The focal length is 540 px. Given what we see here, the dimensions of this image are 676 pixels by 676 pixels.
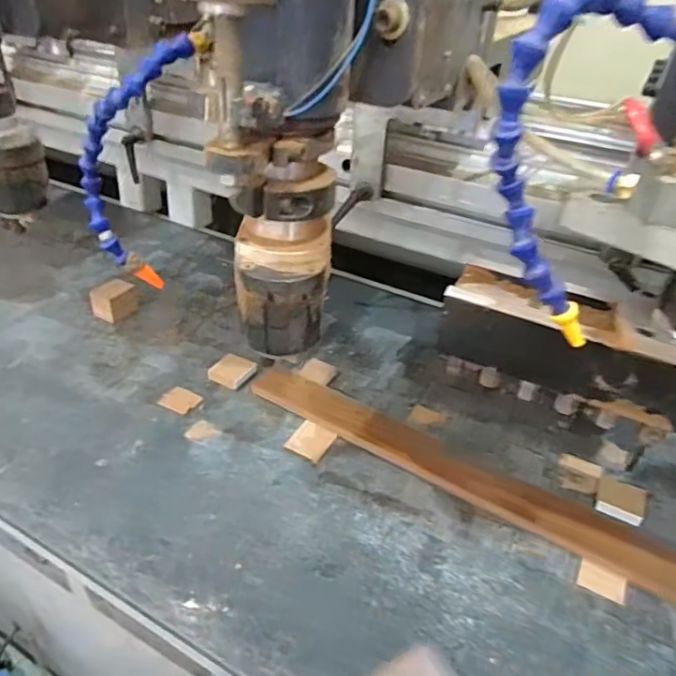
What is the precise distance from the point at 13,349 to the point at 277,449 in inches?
14.31

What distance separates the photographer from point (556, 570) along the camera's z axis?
457mm

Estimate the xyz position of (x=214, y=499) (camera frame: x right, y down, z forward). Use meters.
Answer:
(-0.112, 0.146, 0.493)

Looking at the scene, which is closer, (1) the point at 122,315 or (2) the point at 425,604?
(2) the point at 425,604

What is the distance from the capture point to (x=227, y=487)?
1.657 ft

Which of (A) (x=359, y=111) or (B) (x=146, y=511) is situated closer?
(B) (x=146, y=511)

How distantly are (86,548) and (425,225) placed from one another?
0.537 m

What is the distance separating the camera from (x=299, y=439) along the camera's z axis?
1.831 ft

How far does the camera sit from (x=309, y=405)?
59.4 centimetres

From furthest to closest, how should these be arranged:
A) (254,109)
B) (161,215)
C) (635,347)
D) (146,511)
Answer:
(161,215), (146,511), (635,347), (254,109)

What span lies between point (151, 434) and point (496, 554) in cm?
34.9

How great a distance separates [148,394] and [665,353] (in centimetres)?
49.5

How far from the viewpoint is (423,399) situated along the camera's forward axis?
0.624 metres

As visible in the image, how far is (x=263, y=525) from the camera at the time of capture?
474 millimetres

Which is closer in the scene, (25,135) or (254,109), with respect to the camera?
(254,109)

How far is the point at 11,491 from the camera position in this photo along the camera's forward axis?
0.493m

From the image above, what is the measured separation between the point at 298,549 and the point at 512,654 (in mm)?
181

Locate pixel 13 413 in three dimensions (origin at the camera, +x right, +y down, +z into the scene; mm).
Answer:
(-337, 78, 565)

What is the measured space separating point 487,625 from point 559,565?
8.9 cm

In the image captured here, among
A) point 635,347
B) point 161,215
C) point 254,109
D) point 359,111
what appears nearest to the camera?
point 254,109

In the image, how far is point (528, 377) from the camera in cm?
42.7

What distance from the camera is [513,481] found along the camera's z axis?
1.766 ft

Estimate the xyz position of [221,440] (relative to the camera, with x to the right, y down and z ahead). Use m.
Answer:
(-0.118, 0.104, 0.553)
